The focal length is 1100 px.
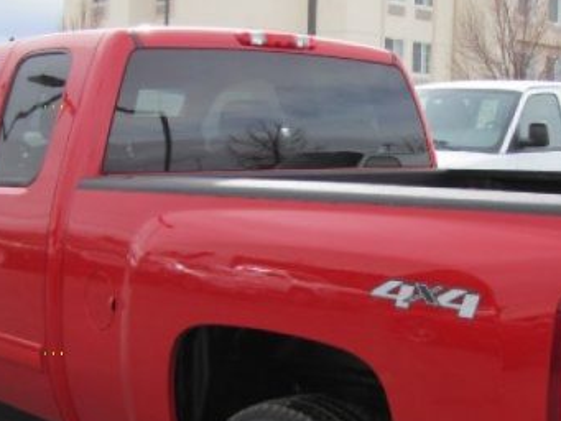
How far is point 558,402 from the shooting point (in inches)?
96.2

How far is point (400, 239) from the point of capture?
2.78 metres

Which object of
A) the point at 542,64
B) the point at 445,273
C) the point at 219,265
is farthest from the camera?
the point at 542,64

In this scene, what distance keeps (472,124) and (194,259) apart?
28.5 feet

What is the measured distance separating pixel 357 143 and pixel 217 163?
76 cm

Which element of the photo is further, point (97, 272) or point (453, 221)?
point (97, 272)

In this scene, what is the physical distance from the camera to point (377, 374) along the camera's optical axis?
2.82 meters

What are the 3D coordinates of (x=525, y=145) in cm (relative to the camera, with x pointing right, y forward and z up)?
(255, 1132, 68)

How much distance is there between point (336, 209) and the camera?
3.01 m

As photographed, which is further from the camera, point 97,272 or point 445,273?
point 97,272

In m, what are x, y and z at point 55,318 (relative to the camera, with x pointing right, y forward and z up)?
(-0.81, 4.02, -0.39)

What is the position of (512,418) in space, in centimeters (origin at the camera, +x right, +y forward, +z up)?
(54, 251, -49)

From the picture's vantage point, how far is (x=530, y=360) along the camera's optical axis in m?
2.47

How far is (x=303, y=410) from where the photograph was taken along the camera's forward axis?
3.11 meters

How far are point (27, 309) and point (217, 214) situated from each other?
46.3 inches

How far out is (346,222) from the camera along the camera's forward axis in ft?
9.69

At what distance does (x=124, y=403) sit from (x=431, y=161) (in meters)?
2.13

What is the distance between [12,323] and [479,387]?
229cm

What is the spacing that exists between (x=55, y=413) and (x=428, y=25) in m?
48.2

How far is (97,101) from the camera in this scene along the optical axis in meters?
4.13

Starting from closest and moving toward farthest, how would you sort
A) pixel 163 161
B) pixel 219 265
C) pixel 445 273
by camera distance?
1. pixel 445 273
2. pixel 219 265
3. pixel 163 161

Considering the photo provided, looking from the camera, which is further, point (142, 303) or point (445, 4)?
point (445, 4)

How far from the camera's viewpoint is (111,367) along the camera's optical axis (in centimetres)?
375
